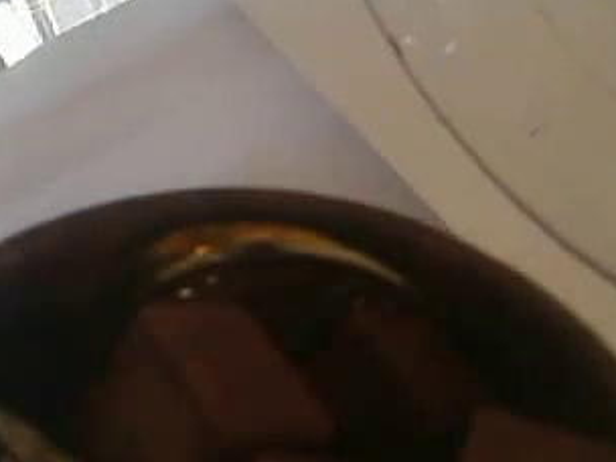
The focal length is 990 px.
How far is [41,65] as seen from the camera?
0.676 meters

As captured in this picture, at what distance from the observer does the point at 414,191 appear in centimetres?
57.3

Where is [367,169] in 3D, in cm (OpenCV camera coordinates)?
(3.6, -3.8, 60.9)

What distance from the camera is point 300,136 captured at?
0.625 meters

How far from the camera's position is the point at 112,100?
0.654 metres

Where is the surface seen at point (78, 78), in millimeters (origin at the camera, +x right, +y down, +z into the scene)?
(-156, -104, 667)

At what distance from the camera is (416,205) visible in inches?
23.19

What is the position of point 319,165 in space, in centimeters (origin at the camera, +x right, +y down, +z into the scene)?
(0.7, -4.0, 61.3)

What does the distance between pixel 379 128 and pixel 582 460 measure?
1.598 ft

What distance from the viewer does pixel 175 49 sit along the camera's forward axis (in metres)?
0.675

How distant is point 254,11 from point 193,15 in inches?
2.59

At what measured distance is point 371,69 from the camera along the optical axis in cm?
52.8

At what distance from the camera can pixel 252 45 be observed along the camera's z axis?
66.8 centimetres

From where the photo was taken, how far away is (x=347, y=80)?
56.6cm
